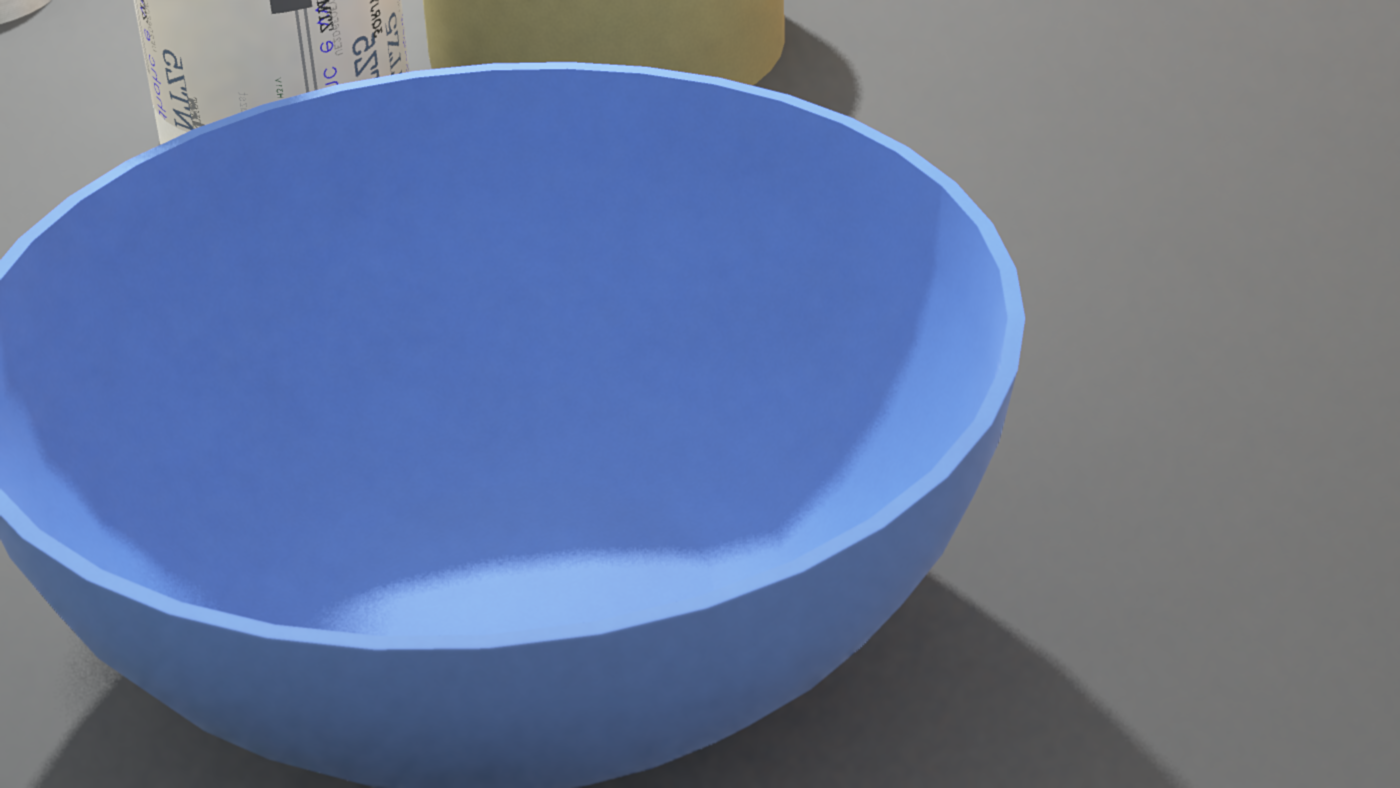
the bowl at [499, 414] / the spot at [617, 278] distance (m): 0.04
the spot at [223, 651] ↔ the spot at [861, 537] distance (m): 0.10
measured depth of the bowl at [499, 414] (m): 0.50
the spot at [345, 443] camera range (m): 0.49
